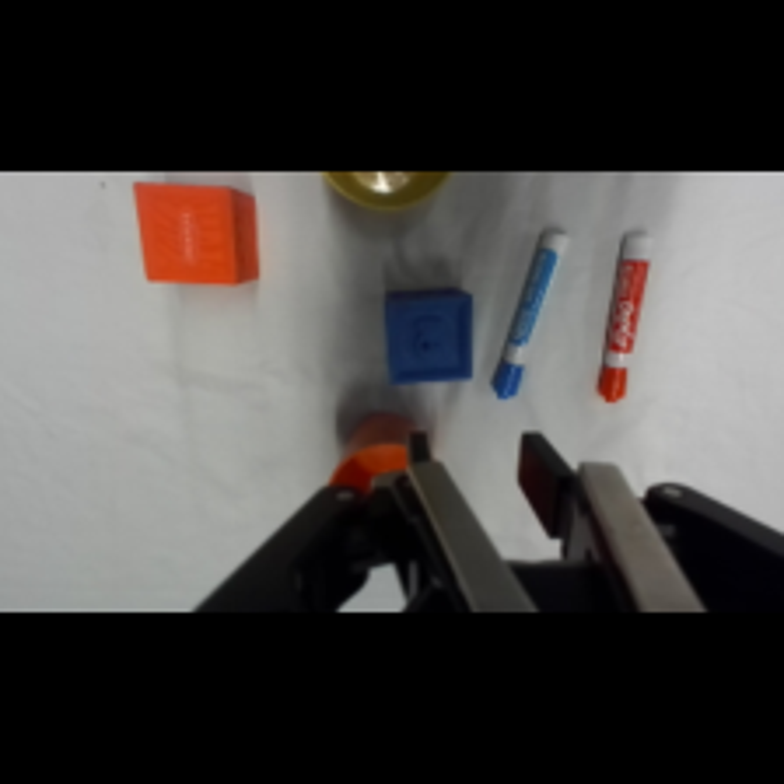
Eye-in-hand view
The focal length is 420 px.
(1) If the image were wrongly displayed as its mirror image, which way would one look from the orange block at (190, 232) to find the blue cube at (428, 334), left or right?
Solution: Left.
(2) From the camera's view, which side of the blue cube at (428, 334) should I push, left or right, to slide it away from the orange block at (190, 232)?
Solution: Left.
